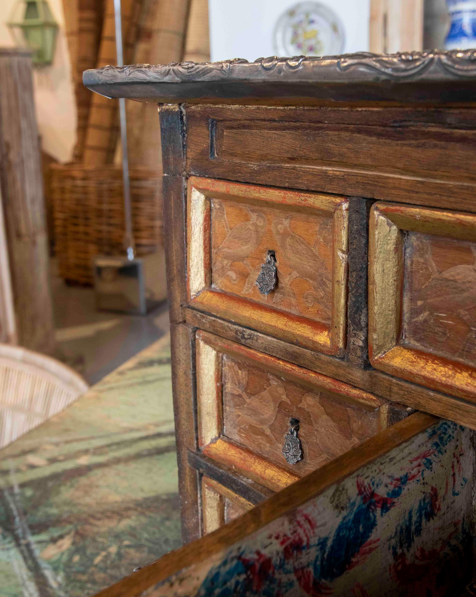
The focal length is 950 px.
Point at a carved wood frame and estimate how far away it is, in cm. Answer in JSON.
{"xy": [215, 406], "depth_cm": 92.0}
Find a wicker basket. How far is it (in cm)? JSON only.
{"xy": [101, 215], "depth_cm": 312.0}
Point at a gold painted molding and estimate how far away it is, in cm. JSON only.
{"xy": [249, 307], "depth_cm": 84.9}
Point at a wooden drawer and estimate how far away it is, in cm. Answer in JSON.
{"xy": [269, 408], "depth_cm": 86.9}
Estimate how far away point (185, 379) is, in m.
0.929
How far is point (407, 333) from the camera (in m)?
0.749
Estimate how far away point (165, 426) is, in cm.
130.8
